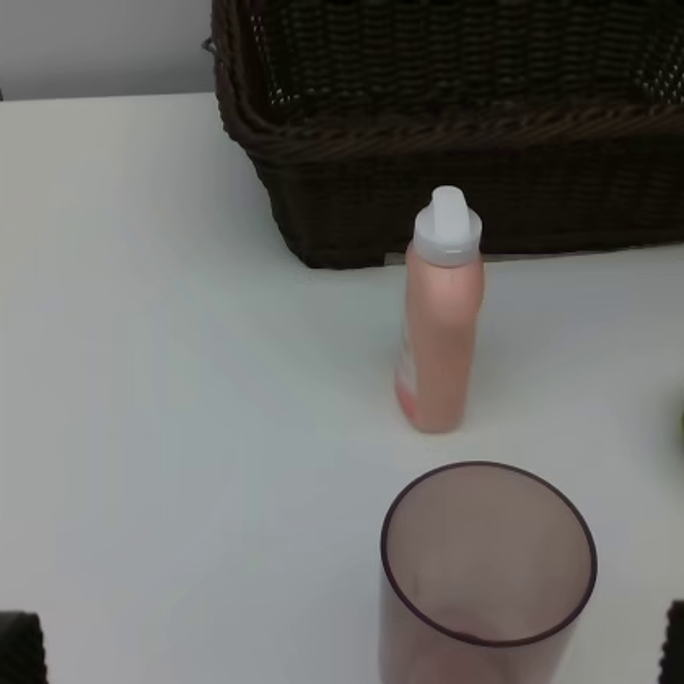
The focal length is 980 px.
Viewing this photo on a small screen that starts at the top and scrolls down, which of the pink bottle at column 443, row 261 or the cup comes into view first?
the pink bottle
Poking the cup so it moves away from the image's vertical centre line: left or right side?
left
